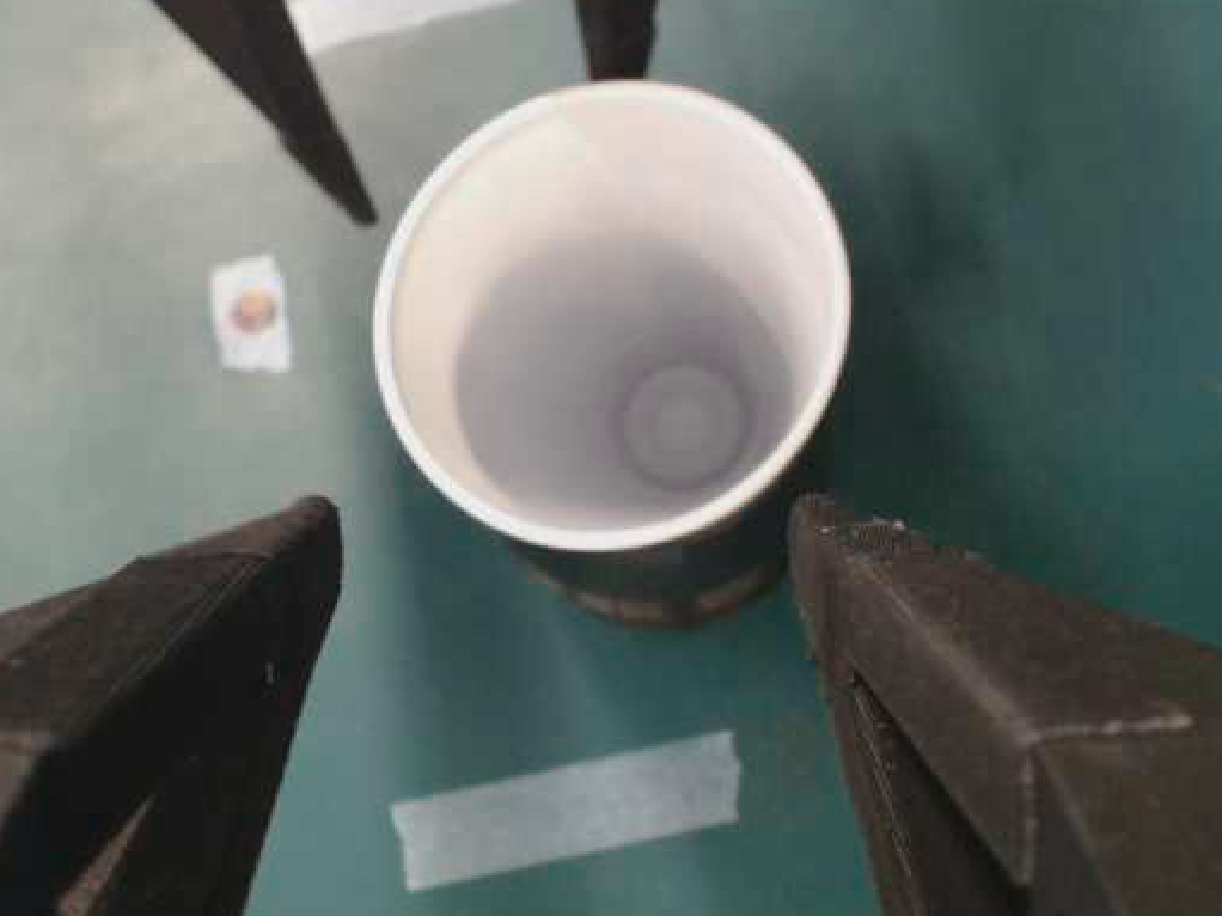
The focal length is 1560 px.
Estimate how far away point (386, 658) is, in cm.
33.4
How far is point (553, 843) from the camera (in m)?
0.315
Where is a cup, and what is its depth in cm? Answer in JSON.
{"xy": [622, 326], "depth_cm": 31.5}
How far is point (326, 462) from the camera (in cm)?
35.2
